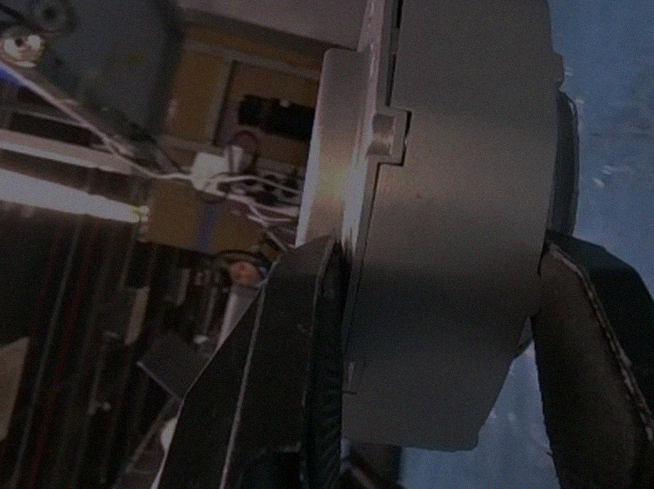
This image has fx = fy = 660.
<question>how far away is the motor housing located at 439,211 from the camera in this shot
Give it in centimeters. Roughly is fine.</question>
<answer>9 centimetres.</answer>
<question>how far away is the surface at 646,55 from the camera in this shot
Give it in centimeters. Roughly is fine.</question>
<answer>27 centimetres.</answer>
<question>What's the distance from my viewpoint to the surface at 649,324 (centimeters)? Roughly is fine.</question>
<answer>7 centimetres.</answer>
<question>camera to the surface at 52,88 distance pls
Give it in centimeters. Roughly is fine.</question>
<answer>73 centimetres.</answer>
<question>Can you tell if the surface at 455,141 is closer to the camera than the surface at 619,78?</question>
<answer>Yes.</answer>
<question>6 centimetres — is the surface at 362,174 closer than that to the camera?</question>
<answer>No.</answer>
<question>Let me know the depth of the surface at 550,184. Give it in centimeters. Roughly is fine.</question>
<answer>9 centimetres.</answer>
